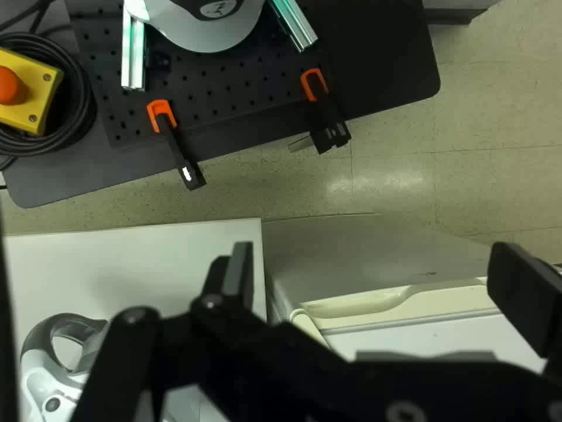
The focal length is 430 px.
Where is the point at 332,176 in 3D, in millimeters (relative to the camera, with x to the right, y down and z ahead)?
(204, -135, 1683)

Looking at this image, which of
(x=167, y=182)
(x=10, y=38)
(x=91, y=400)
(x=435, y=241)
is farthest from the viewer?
(x=167, y=182)

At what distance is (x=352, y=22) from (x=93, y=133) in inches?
15.45

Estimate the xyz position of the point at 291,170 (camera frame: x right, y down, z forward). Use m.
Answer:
(0.042, -0.157, 1.656)

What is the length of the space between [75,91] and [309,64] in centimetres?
31.0

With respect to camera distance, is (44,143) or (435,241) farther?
(435,241)

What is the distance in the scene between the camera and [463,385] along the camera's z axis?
88mm

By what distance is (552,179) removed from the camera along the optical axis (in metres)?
1.82

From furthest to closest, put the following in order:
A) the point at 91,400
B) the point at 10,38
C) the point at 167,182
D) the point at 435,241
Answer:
1. the point at 167,182
2. the point at 435,241
3. the point at 10,38
4. the point at 91,400

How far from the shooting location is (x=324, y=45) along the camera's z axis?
23.55 inches

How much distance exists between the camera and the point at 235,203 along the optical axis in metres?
1.64

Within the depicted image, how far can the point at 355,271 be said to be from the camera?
0.85 metres

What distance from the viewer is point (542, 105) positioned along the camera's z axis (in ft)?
5.83

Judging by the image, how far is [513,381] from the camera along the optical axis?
8.9cm

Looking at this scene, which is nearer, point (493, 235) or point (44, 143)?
point (44, 143)

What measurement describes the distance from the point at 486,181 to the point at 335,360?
6.218ft

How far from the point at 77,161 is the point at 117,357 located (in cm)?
58.0

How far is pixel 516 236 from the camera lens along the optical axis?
1.82 meters

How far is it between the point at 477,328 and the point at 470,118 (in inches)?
49.29

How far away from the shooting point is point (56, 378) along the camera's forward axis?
434mm

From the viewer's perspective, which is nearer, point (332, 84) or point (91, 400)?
point (91, 400)

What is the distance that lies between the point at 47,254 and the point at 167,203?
0.87 m

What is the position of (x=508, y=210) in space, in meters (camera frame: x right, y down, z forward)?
(0.966, -0.001, 1.802)
